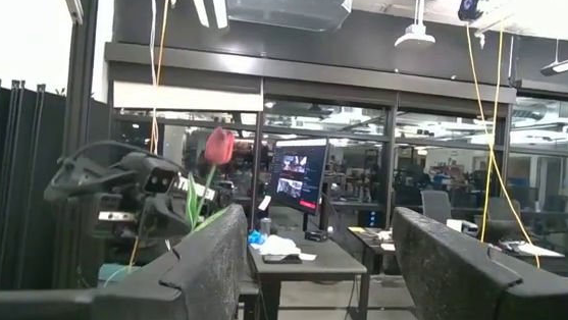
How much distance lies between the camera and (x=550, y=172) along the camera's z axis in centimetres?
416.1

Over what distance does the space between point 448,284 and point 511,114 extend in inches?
179.94

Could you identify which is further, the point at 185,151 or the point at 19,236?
the point at 185,151

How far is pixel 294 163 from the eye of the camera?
1497mm

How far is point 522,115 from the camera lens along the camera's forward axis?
4.100m

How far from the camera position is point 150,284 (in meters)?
0.060

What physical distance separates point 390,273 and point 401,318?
0.558m

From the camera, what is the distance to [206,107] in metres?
3.445

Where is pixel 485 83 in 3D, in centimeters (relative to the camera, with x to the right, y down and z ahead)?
(223.8, -85.3, 357.6)

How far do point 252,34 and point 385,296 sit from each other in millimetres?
2965

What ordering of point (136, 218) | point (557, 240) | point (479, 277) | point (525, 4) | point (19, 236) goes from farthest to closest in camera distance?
1. point (557, 240)
2. point (525, 4)
3. point (19, 236)
4. point (136, 218)
5. point (479, 277)

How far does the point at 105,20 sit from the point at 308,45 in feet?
6.506

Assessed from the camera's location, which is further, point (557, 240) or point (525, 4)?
point (557, 240)

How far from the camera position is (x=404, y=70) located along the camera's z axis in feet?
11.442

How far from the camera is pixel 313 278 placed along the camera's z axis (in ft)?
4.085

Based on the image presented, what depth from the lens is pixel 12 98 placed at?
7.101 feet

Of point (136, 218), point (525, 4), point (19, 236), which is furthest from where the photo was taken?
point (525, 4)

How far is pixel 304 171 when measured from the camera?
4.609 ft

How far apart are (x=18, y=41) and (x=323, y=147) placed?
92.29 inches

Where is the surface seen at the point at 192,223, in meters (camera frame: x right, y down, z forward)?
(-0.131, 0.091, 0.477)

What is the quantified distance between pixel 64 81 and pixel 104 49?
0.759m

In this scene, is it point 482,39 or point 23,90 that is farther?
point 482,39

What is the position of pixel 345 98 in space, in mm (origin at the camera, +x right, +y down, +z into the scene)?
(651, -653, 3492)
